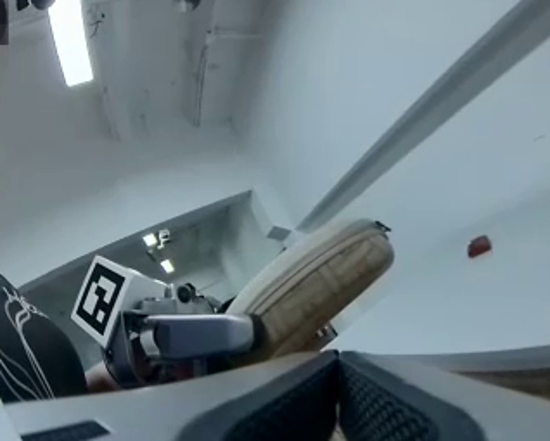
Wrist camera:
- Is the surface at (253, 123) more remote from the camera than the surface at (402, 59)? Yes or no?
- Yes.
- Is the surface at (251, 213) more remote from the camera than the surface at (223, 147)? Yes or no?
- Yes.
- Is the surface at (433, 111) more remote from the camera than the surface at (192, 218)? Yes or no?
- No.
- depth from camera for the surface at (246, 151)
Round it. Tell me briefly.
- The z-distance from the camera to the surface at (246, 151) is 2.7 m.
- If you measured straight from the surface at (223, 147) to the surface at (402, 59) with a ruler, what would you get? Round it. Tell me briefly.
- Measured in 3D, the distance from the surface at (223, 147) to the surface at (402, 59) is 2.0 m.
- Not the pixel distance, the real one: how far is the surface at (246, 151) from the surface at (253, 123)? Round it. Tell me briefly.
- Taking depth into account, the surface at (246, 151) and the surface at (253, 123) are 0.4 m apart.
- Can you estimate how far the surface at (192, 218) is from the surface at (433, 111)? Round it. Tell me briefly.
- As the crow flies, the surface at (433, 111) to the surface at (192, 218) is 2.2 m.
